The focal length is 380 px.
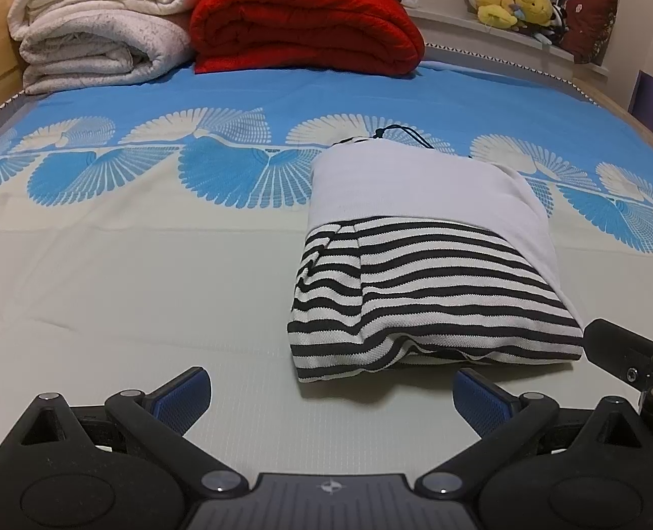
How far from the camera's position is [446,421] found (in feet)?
0.85

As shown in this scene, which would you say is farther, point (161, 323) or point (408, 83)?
point (408, 83)

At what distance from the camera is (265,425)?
0.25 meters

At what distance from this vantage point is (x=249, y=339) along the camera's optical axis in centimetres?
30.7

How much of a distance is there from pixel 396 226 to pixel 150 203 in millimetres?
316

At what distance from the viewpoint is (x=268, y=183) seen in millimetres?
479

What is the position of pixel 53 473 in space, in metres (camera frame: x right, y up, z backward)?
(-0.052, -0.039, -0.049)

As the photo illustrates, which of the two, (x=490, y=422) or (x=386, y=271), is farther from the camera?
(x=386, y=271)

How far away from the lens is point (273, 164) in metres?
0.52

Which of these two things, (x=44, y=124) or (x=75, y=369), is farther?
(x=44, y=124)

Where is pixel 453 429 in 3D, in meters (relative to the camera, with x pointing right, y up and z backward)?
(0.095, -0.124, -0.253)

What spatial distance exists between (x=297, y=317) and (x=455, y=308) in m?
0.11

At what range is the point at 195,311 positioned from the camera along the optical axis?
324 mm

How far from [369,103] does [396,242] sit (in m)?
0.53

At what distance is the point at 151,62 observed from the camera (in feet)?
2.48

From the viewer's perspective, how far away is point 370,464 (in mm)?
235

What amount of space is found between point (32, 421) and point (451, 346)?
0.796 feet
